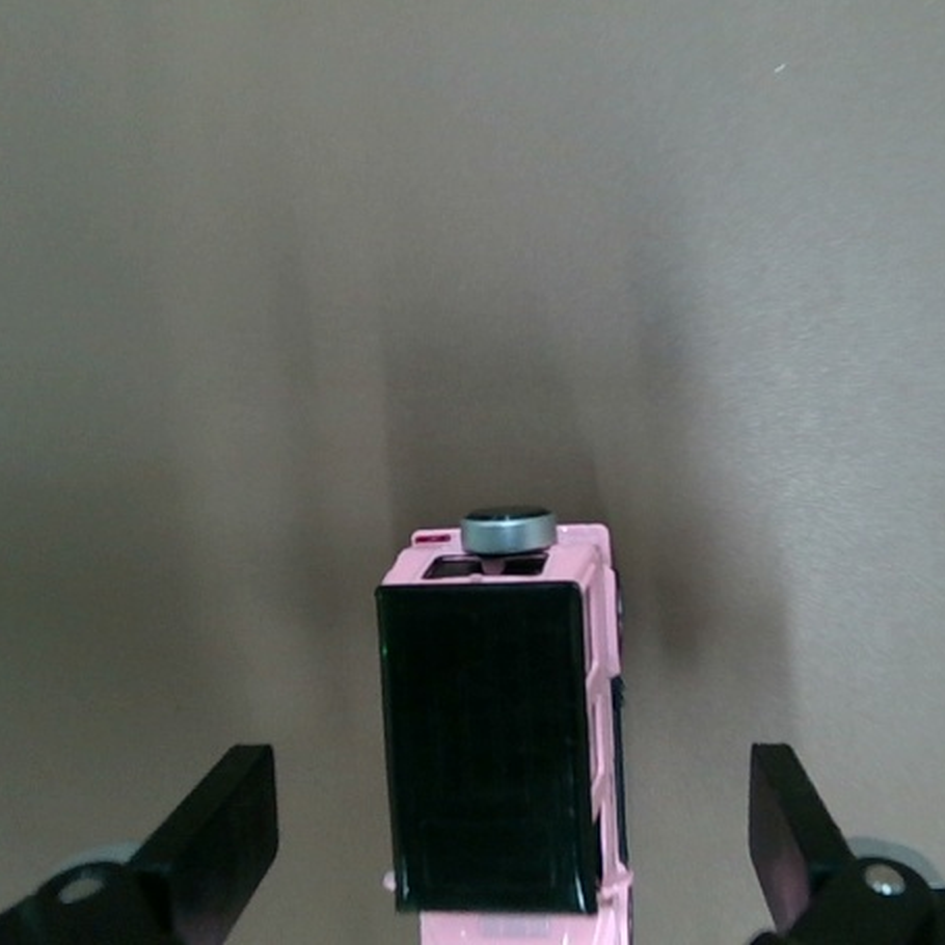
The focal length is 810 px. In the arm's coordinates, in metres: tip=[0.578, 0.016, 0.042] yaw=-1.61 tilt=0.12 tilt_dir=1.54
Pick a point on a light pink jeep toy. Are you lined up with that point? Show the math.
Light pink jeep toy: pixel (497, 607)
Spot straight below the gripper: (514, 759)
Error right in the image ≈ 0.000 m
Error up in the image ≈ 0.034 m
Image right, in the arm's axes = (cos(yaw), sin(yaw)) = (cos(-1.61), sin(-1.61)) = (-0.039, -0.999)
Image up, in the arm's axes = (-sin(yaw), cos(yaw)) = (0.999, -0.039)
Move = error right × image right + error up × image up = 0.000 × (-0.039, -0.999) + 0.034 × (0.999, -0.039) = (0.034, -0.001) m
Target = tip + move = (0.578, 0.016) + (0.034, -0.001) = (0.612, 0.015) m
Length of the move = √(0.034² + (-0.001)²) = 0.034 m
Lined up (within 0.02 m)? 0.034 ≥ 0.02, so no
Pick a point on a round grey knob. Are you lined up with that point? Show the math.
Round grey knob: pixel (501, 530)
Spot straight below the gripper: (514, 759)
Error right in the image ≈ -0.003 m
Error up in the image ≈ 0.046 m
Image right, in the arm's axes = (cos(yaw), sin(yaw)) = (cos(-1.61), sin(-1.61)) = (-0.039, -0.999)
Image up, in the arm's axes = (-sin(yaw), cos(yaw)) = (0.999, -0.039)
Move = error right × image right + error up × image up = -0.003 × (-0.039, -0.999) + 0.046 × (0.999, -0.039) = (0.046, 0.001) m
Target = tip + move = (0.578, 0.016) + (0.046, 0.001) = (0.624, 0.017) m
Length of the move = √(0.046² + 0.001²) = 0.046 m
Lined up (within 0.02 m)? 0.046 ≥ 0.02, so no
